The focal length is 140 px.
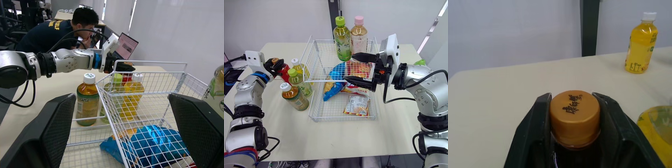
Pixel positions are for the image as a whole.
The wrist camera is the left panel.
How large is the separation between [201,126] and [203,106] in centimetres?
1.1

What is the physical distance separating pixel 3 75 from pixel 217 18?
3.147ft

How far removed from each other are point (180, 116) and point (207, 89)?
0.522 ft

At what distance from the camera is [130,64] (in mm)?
405

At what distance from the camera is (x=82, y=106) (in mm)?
370

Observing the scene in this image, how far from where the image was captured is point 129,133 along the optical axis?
10.37 inches

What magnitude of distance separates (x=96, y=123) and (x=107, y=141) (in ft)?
0.29

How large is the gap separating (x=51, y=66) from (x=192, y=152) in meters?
0.34

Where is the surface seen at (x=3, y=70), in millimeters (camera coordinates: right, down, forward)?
(-204, -26, 253)

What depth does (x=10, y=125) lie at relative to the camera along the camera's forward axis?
35.6cm

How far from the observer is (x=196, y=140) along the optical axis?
7.0cm

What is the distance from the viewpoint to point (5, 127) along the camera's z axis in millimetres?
348

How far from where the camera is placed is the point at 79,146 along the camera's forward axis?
13.58 inches

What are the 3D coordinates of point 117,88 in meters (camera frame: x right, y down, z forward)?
(0.012, 0.011, 0.366)

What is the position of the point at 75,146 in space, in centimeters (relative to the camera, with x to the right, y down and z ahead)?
(-9.4, 15.7, 34.2)

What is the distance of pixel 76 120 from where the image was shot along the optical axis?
0.32 meters

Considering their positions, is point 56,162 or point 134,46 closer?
point 56,162

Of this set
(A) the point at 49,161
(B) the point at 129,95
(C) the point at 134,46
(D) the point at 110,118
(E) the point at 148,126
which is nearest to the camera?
(A) the point at 49,161

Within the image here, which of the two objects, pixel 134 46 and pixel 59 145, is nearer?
pixel 59 145

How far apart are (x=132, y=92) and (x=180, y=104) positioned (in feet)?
0.98

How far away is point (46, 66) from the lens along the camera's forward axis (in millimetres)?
331

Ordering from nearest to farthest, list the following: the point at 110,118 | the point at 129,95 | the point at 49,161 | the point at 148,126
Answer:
1. the point at 49,161
2. the point at 110,118
3. the point at 148,126
4. the point at 129,95

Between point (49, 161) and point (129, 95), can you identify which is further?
point (129, 95)
